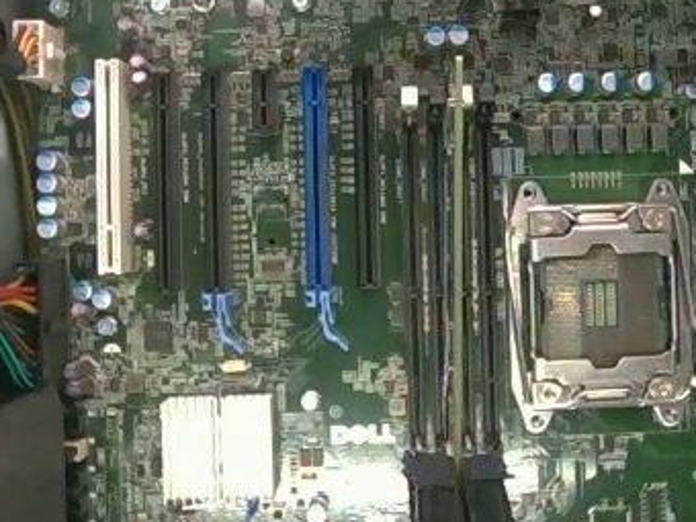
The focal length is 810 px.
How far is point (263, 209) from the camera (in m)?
0.33
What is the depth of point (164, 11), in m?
0.34
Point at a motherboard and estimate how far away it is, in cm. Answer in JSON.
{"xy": [375, 218], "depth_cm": 33.4}
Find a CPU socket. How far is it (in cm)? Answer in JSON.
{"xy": [598, 283], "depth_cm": 33.4}
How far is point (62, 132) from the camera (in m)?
0.33
